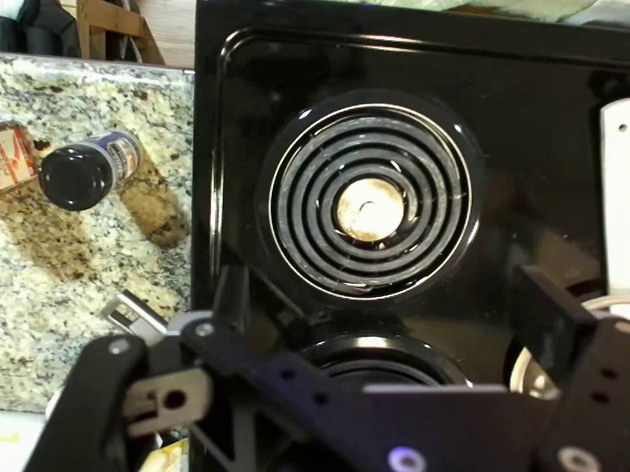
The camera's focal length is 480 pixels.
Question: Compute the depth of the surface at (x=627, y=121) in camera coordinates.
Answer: Approximately 38.2 centimetres.

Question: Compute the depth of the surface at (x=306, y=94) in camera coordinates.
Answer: Approximately 36.7 centimetres.

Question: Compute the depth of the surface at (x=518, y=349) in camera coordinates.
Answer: Approximately 46.1 centimetres.

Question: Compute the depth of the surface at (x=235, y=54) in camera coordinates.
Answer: Approximately 35.1 centimetres.

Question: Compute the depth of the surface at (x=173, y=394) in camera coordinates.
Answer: Approximately 11.2 centimetres.

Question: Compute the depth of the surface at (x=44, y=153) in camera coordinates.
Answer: Approximately 41.5 centimetres.

